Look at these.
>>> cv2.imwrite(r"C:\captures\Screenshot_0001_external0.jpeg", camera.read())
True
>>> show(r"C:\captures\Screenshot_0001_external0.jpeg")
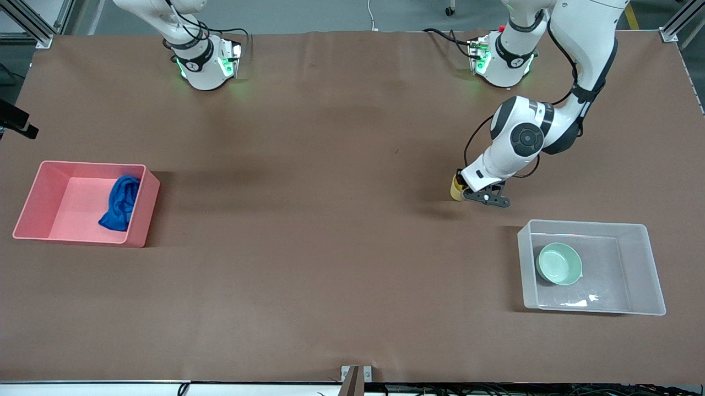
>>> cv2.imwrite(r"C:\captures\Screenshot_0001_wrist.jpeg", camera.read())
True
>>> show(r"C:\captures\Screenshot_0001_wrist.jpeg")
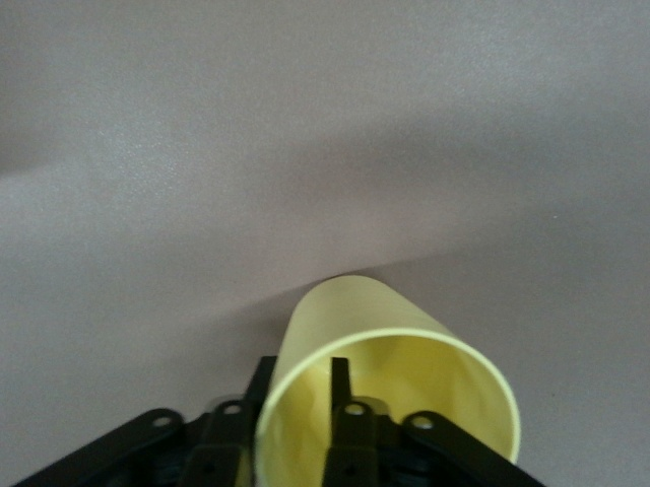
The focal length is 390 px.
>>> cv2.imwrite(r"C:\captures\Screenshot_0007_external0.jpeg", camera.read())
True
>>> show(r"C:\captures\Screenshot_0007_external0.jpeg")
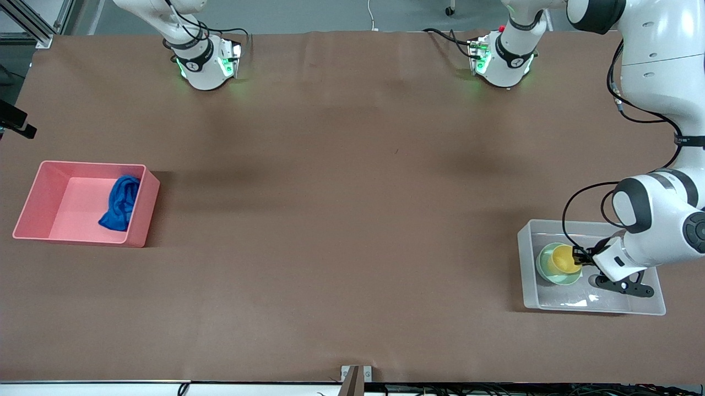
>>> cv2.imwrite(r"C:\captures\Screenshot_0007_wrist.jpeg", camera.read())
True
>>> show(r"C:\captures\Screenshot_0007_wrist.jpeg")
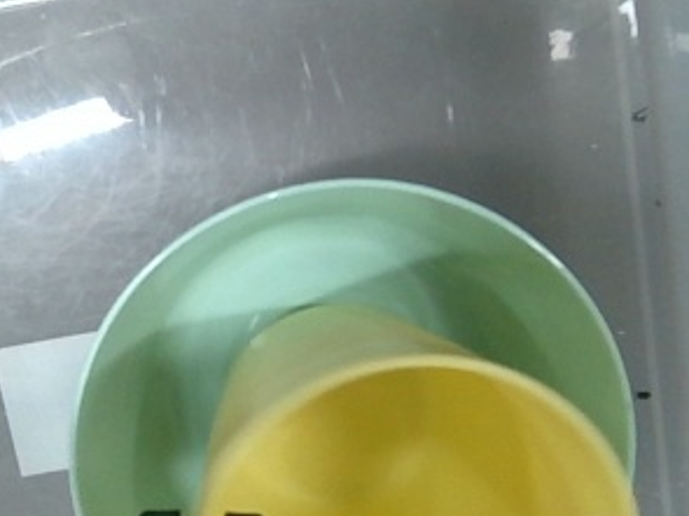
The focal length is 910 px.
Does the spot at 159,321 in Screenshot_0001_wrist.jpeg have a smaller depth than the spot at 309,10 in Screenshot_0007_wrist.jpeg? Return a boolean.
true

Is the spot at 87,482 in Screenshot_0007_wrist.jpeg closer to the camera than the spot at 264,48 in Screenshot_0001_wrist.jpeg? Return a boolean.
false

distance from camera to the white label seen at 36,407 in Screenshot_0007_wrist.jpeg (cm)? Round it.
about 23 cm

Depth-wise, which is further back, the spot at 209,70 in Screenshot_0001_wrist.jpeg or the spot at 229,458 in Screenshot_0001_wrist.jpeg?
the spot at 209,70 in Screenshot_0001_wrist.jpeg

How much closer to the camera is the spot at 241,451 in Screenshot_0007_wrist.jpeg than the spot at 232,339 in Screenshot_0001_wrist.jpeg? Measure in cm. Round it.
4 cm

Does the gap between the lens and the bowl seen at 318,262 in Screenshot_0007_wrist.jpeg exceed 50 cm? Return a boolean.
false

